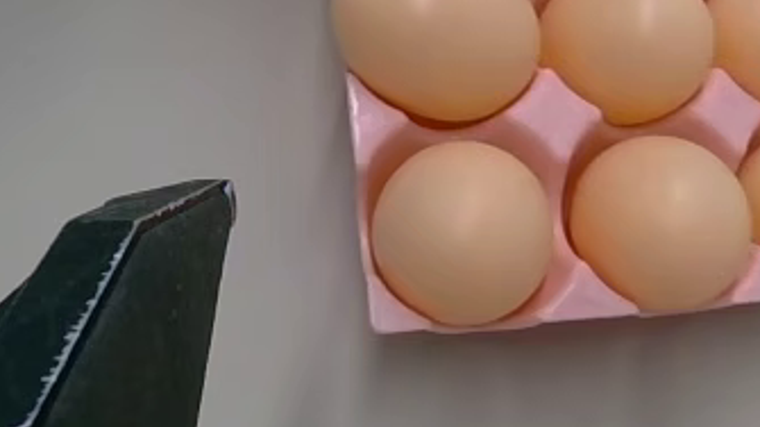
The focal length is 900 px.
Teleop here, how wide is the pale orange egg located at 656,207 so I can set the jaws (inches)?
1.6 in
Depth of the pale orange egg located at 656,207 from the viewer (inches)?
7.6 in
